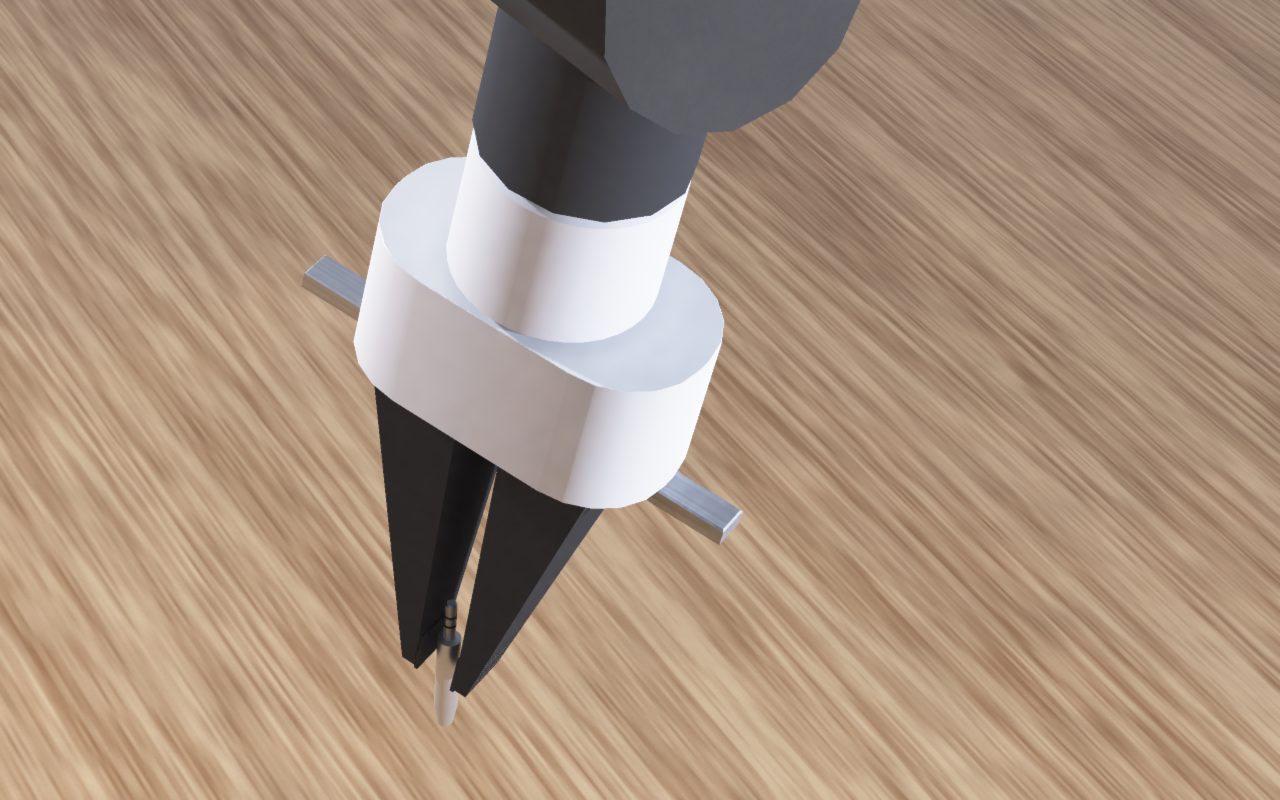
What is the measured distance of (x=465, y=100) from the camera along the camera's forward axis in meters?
1.911

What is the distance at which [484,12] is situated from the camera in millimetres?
2036

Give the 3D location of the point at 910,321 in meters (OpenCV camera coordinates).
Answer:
(0.134, -0.039, 1.785)

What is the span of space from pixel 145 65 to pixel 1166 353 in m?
0.541

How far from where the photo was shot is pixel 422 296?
2.936 ft

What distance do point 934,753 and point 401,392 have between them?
544 mm

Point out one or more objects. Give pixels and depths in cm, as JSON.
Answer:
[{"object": "plug", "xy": [447, 666], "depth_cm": 101.4}]

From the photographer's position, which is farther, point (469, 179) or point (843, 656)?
point (843, 656)

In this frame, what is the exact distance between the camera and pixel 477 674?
99.8 centimetres

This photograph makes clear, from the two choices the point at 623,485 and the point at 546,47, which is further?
the point at 623,485

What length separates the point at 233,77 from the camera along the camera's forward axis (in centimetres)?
186.7

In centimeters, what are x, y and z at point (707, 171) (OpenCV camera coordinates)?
(3.6, -12.0, 190.0)

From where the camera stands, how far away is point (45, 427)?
148.7 centimetres

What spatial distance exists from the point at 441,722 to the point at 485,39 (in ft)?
3.315

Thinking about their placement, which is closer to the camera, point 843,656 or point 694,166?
point 694,166

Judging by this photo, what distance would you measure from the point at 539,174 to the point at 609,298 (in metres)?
0.044

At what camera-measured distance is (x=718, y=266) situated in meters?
1.792

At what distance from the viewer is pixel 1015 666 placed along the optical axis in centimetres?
149.4
